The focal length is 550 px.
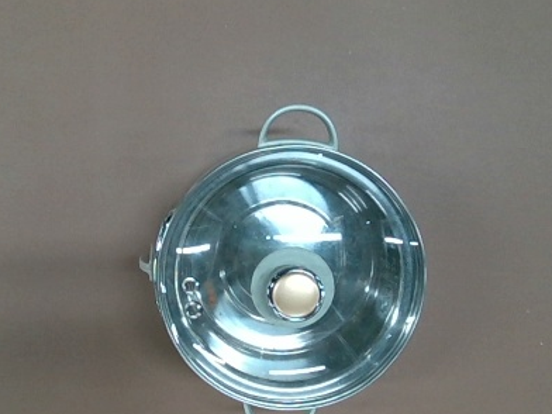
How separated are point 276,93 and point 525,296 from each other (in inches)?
14.28

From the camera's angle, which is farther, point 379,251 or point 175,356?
point 175,356

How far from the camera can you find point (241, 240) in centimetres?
55.4

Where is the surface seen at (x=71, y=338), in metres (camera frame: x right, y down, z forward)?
(-0.236, 0.151, 0.603)

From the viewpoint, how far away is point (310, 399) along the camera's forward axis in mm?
503

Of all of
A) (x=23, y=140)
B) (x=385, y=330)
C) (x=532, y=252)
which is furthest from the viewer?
(x=532, y=252)

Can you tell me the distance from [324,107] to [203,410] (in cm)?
37.1

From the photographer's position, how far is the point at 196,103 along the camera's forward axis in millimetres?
595

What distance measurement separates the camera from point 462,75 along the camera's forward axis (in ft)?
2.003

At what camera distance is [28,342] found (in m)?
0.601

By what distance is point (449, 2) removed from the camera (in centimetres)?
60.4

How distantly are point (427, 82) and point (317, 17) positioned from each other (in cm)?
13.7

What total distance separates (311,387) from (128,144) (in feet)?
1.052

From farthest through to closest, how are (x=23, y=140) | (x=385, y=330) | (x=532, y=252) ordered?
(x=532, y=252) → (x=23, y=140) → (x=385, y=330)

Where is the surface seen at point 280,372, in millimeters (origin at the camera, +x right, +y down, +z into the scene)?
(4, 158, 511)

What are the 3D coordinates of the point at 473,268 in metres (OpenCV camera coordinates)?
(0.222, 0.070, 0.625)

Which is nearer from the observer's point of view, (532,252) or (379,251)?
(379,251)

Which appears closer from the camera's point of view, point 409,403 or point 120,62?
point 120,62

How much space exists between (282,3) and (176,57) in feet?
0.411

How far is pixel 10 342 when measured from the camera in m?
0.599

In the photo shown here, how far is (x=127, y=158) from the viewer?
59.4cm

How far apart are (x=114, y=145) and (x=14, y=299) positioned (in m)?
0.210

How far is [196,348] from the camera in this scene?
0.480 meters
